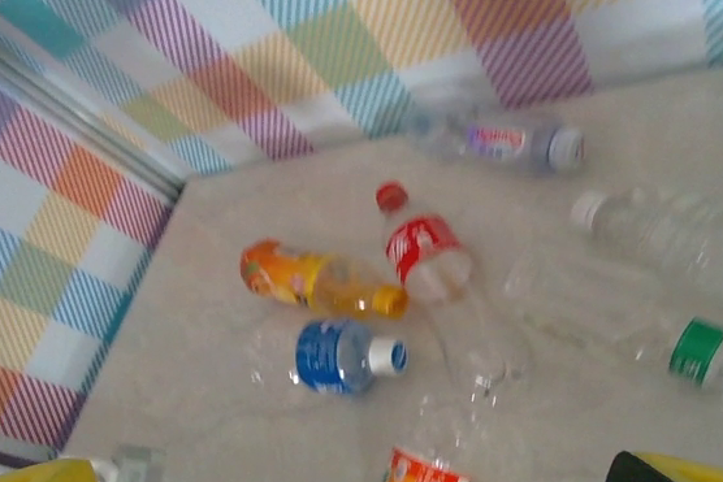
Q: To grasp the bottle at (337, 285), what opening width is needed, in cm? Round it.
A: 6 cm
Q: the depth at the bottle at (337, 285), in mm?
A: 483 mm
